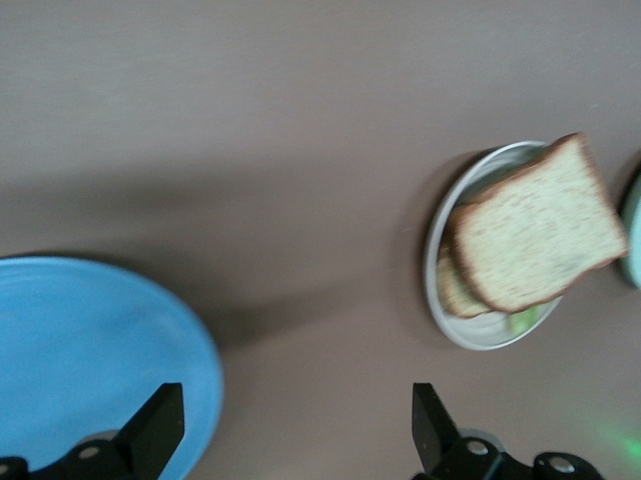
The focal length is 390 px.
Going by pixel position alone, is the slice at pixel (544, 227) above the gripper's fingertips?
Yes.

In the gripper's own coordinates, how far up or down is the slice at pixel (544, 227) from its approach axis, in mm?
Shift 62 mm up.

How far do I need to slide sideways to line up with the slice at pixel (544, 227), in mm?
Approximately 202 mm to the right.

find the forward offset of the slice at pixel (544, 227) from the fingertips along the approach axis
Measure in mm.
Something like 177 mm.

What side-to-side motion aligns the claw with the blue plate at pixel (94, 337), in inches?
I'd say 5.3 in to the left.

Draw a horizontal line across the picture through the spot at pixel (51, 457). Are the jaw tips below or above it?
The jaw tips appear above the spot at pixel (51, 457) in the picture.

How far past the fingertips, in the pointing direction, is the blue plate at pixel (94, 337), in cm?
It's 8.1 cm.

